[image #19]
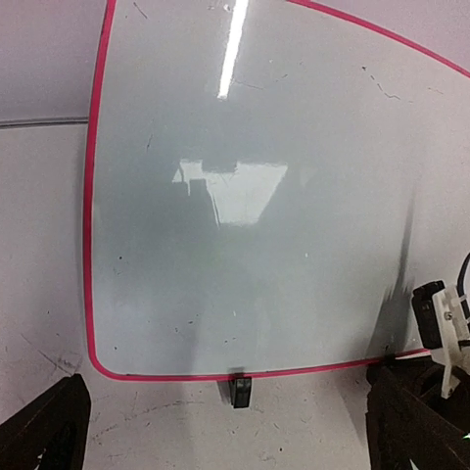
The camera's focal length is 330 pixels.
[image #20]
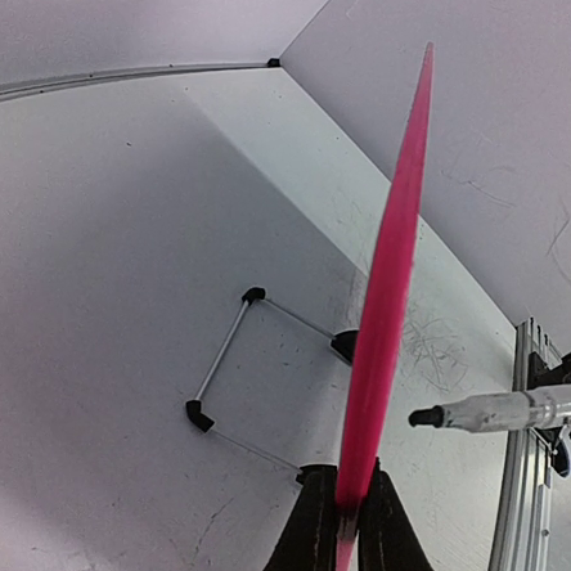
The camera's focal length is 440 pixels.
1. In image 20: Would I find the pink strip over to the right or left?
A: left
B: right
B
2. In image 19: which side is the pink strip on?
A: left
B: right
A
